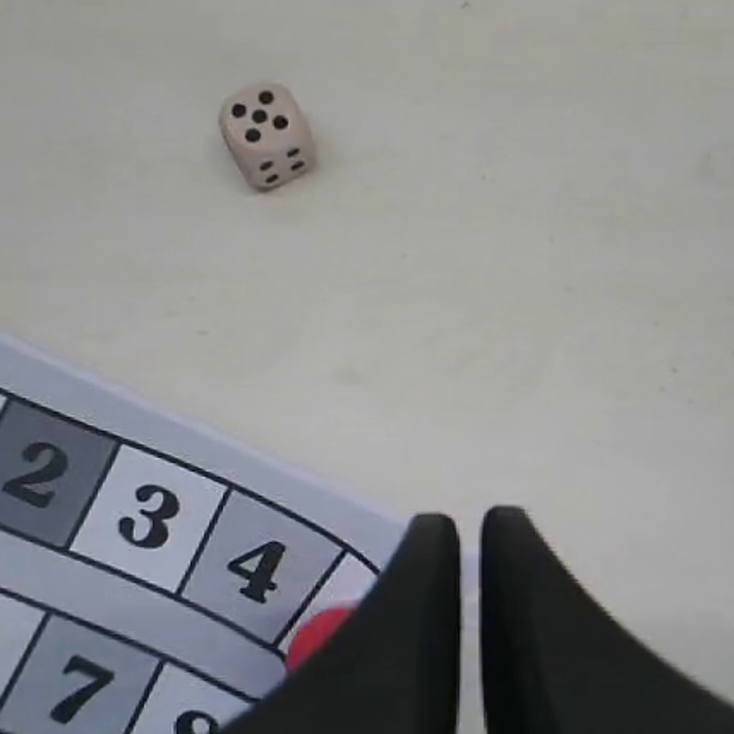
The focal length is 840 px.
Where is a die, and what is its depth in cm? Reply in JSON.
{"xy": [263, 126], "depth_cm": 32.1}
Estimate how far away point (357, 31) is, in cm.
36.2
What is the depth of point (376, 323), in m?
0.342
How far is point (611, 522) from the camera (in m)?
0.333
